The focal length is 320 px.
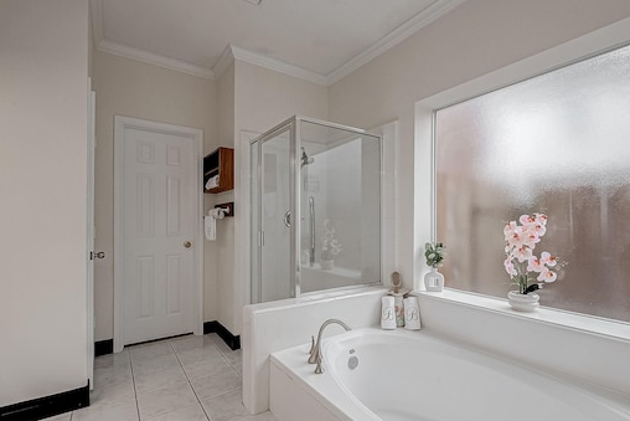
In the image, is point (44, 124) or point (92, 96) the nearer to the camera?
point (44, 124)

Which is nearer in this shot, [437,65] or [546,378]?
[546,378]

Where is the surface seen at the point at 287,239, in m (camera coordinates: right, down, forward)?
(-0.19, 0.21, 2.31)

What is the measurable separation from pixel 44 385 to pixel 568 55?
3438mm

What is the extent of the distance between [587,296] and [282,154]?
2.08 meters

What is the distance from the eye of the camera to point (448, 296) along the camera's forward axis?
212 cm

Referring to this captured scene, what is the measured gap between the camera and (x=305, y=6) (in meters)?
2.33

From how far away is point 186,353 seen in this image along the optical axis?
283 centimetres

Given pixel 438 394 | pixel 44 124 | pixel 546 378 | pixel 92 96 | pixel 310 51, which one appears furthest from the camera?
pixel 310 51

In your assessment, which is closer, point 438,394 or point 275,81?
point 438,394

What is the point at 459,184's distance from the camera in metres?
2.26

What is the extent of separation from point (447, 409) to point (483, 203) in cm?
129

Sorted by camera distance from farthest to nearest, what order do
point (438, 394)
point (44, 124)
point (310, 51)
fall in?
point (310, 51)
point (44, 124)
point (438, 394)

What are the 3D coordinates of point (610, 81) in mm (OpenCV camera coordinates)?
(1540, -670, 1552)

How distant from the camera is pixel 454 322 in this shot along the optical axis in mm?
1975

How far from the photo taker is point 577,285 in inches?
63.8

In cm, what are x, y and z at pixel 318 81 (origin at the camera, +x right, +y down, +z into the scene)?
(5, -132, 336)

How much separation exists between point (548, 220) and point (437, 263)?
757 mm

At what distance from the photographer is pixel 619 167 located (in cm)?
150

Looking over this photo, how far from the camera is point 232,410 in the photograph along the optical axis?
194 centimetres

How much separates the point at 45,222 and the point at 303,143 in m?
1.59

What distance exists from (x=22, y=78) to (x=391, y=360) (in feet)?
8.80

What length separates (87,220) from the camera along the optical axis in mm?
2170
